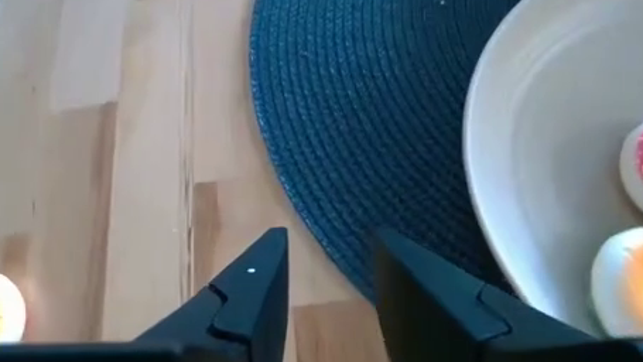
How do the surface at (x=235, y=226) and the surface at (x=47, y=81) compare, which is closer to the camera? -> the surface at (x=235, y=226)
Checking: how far is the surface at (x=259, y=272) from my camera right now (inches)? -> 3.1in
Checking: how far is the surface at (x=369, y=316) from the surface at (x=47, y=81) (inches)? -> 8.9in
What's the straight distance from the surface at (x=235, y=226) over to the surface at (x=95, y=269) (inches)? -> 2.8in
Please report the distance between the lens and the surface at (x=369, y=316). [inches] -> 7.6in
Distance of the surface at (x=628, y=198) from the lens (inches)? -> 7.4in
Where along the depth axis is the surface at (x=19, y=323), counting from the camera (inches)? -> 7.9in
